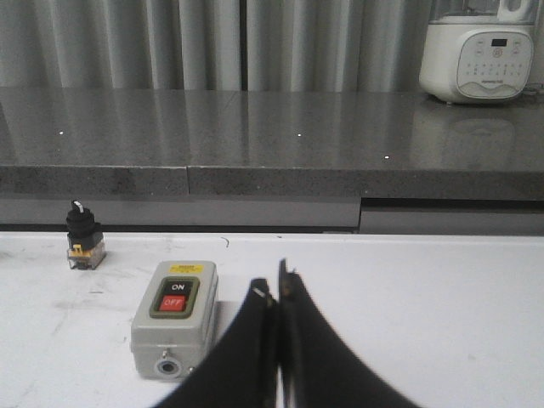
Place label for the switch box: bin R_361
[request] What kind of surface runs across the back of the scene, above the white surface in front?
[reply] It is a dark, glossy countertop.
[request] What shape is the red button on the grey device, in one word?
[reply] Rectangular
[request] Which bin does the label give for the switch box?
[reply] Bin R_361
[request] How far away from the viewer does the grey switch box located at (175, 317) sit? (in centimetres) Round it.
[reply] 32 cm
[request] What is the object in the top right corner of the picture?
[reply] It is a white kitchen appliance with a control panel and a small display.
